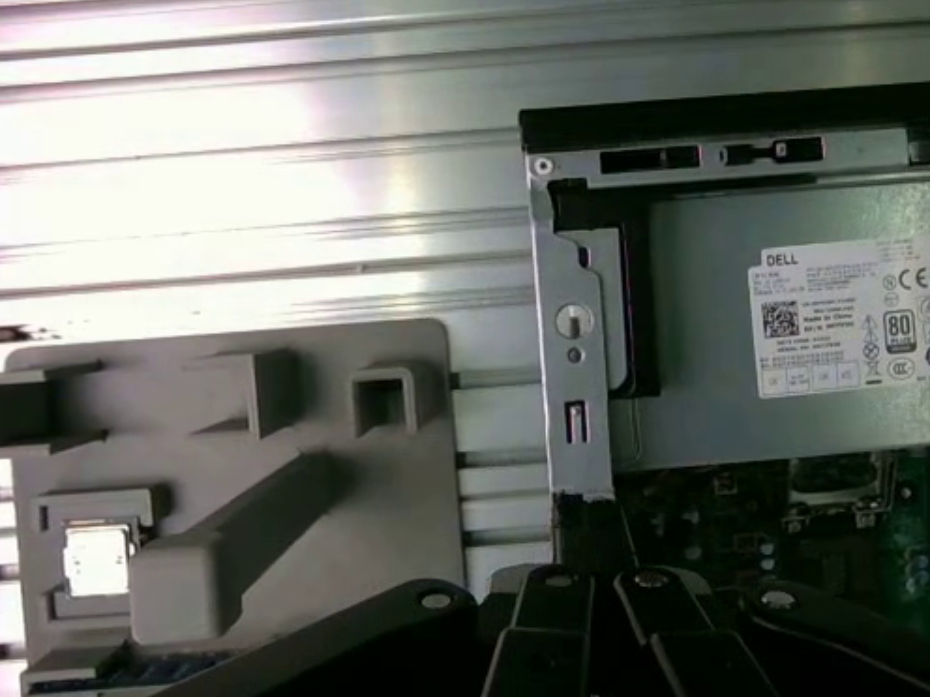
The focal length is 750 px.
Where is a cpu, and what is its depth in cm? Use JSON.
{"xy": [98, 557], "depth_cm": 35.1}
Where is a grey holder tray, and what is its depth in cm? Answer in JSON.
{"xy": [336, 579], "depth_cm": 36.4}
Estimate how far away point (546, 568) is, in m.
0.12
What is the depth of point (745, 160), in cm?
20.1
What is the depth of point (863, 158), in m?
0.20
